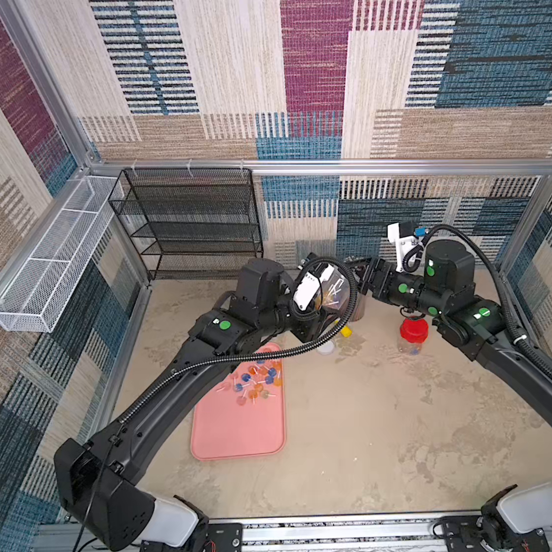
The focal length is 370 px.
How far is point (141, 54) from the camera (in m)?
0.767
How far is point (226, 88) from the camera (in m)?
0.827
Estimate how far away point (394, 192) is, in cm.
106.3
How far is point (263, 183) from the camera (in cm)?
102.7
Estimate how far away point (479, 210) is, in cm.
110.7
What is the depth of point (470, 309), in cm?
55.2
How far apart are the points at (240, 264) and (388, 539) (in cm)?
88.0
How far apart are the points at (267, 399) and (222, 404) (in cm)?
11.5
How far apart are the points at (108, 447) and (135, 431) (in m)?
0.031
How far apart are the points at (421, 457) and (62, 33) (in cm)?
116.7
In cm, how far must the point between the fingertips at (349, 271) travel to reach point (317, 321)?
13.6
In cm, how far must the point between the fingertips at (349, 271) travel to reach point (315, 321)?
13.8
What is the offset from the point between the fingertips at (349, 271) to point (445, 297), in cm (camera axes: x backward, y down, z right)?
17.0, 5.5, 12.2
